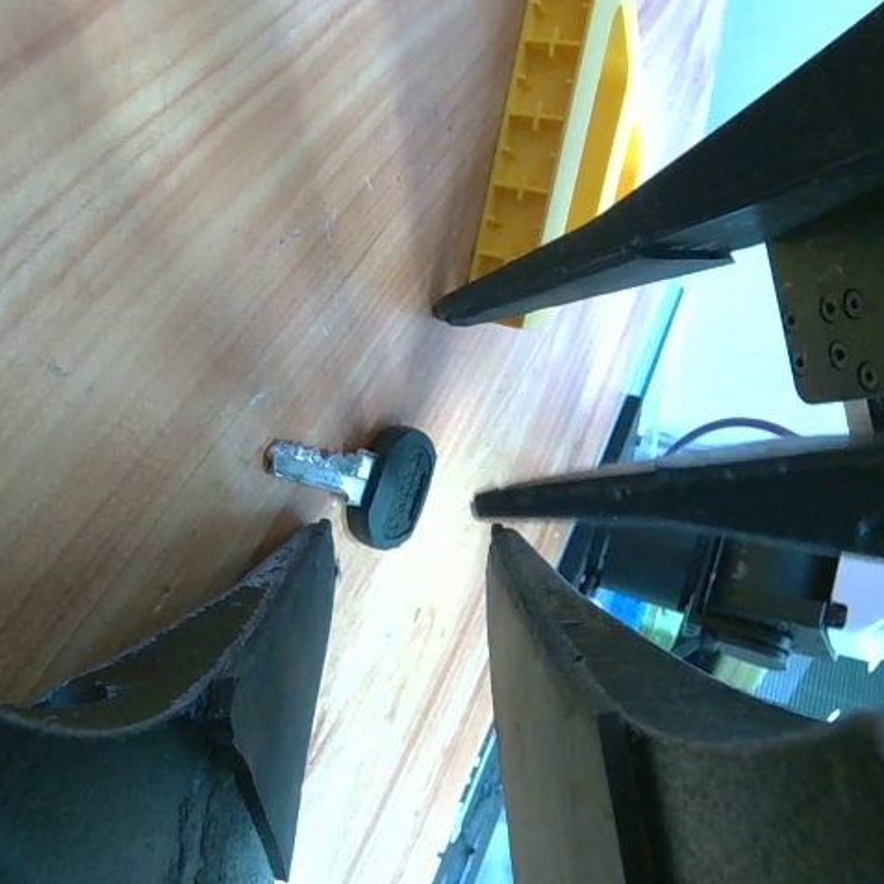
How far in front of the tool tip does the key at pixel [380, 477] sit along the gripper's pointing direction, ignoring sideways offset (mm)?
Around 15mm forward.
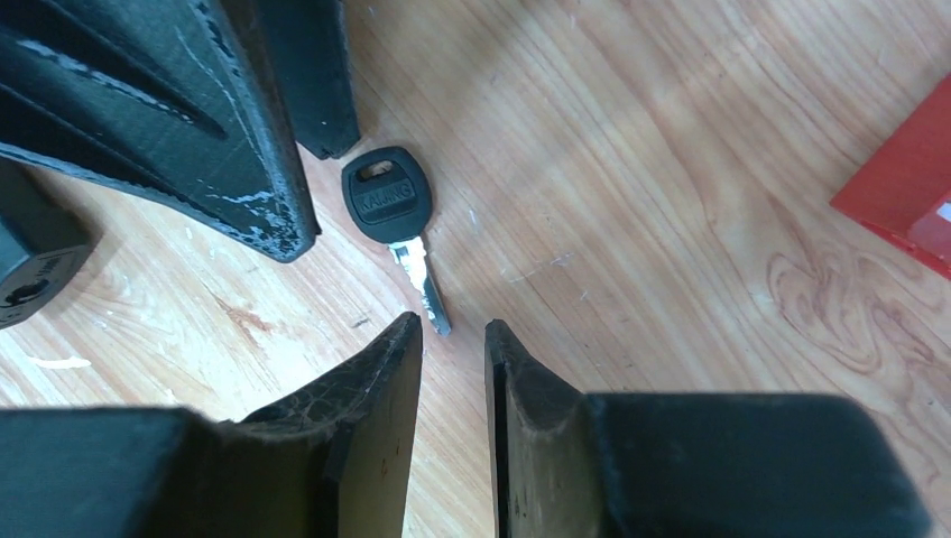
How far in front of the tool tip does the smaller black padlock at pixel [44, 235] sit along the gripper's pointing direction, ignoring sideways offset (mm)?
Around 29mm forward.
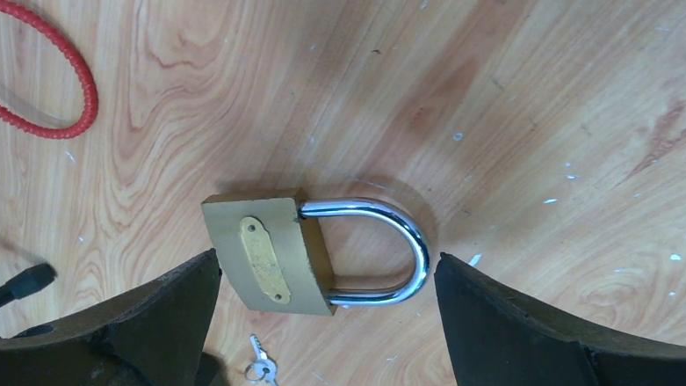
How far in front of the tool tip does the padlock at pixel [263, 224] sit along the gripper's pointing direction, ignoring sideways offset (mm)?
Around 21mm forward.
